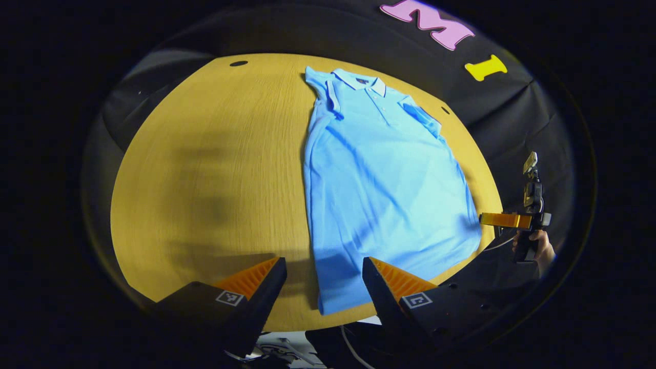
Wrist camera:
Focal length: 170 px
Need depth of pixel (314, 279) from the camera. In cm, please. 14.8 cm
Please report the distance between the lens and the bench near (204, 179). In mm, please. 154 mm
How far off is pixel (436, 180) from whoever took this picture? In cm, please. 27.3 cm
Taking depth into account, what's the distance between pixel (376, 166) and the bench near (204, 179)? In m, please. 0.231 m
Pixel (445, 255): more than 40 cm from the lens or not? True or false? false
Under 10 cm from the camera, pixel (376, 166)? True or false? false
